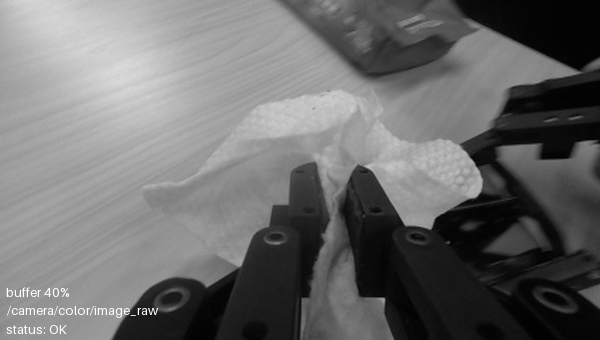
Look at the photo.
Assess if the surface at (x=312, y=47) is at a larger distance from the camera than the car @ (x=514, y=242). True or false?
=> true
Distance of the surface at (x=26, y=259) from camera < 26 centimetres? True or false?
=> true
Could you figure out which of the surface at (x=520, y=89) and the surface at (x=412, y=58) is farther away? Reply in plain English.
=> Between the surface at (x=520, y=89) and the surface at (x=412, y=58), the more distant from the lens is the surface at (x=412, y=58).
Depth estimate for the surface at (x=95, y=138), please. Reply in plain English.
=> The surface at (x=95, y=138) lies at roughly 17.9 centimetres from the camera.
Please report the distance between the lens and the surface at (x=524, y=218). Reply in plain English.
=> The surface at (x=524, y=218) has a depth from the camera of 16.0 centimetres.
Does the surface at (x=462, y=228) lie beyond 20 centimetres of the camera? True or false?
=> false
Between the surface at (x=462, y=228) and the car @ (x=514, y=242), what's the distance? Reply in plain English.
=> Straight-line distance, the surface at (x=462, y=228) to the car @ (x=514, y=242): 2.8 centimetres.
